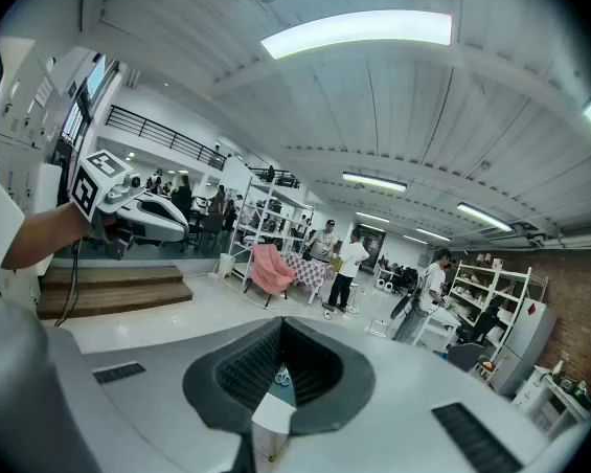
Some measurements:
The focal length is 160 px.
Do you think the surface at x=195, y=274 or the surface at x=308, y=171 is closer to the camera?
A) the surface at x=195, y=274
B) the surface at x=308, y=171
A
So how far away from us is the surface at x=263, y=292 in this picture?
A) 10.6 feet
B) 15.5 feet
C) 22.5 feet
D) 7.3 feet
A
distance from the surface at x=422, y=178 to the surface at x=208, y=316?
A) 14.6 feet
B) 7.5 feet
A
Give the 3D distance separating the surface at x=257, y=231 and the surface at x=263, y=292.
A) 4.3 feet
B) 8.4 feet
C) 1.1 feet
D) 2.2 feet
A
